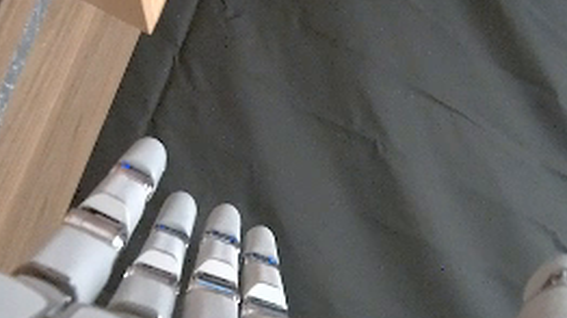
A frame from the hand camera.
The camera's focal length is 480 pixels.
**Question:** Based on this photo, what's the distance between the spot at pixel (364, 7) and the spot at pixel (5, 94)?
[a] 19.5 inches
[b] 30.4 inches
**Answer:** a

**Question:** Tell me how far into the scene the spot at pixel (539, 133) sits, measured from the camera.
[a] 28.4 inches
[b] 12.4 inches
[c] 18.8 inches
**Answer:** a

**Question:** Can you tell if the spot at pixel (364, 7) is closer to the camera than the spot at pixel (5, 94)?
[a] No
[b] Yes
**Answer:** a

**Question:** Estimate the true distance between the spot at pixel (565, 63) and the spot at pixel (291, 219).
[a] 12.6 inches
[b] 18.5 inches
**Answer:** b

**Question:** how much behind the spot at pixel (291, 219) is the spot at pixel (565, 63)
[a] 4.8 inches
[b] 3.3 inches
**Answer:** a

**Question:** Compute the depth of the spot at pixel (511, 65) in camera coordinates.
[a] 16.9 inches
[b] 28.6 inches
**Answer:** b

